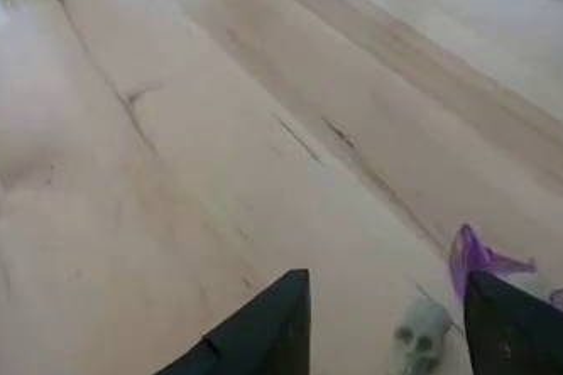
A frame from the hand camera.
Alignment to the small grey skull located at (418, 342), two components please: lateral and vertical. Right: 0.8 centimeters, then down: 1.8 centimeters.
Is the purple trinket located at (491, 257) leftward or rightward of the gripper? Right.
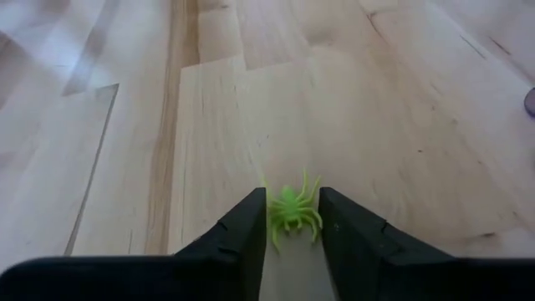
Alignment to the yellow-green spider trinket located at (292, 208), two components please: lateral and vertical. Left: 0.1 centimeters, then down: 0.4 centimeters.
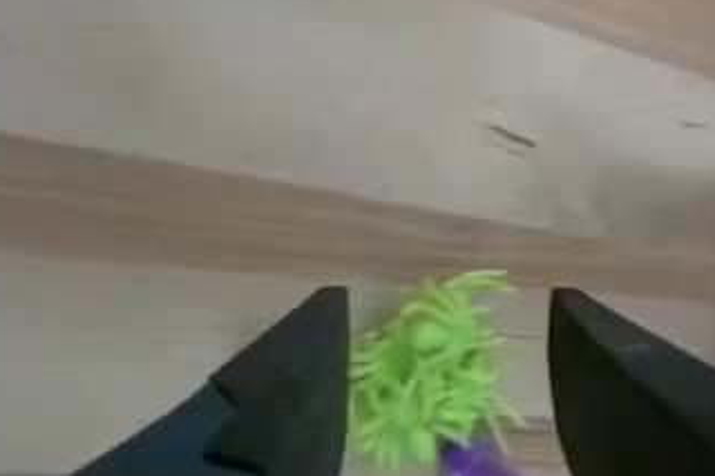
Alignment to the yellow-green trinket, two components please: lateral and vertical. Left: 0.3 centimeters, then down: 3.0 centimeters.
